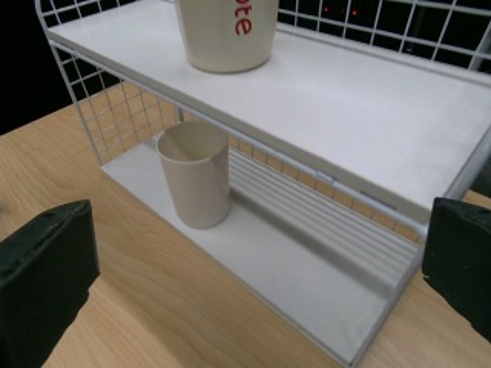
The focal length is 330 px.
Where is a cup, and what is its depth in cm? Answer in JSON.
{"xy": [194, 175], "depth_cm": 32.1}
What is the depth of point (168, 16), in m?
0.359
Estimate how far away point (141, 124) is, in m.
0.561
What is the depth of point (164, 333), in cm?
31.1
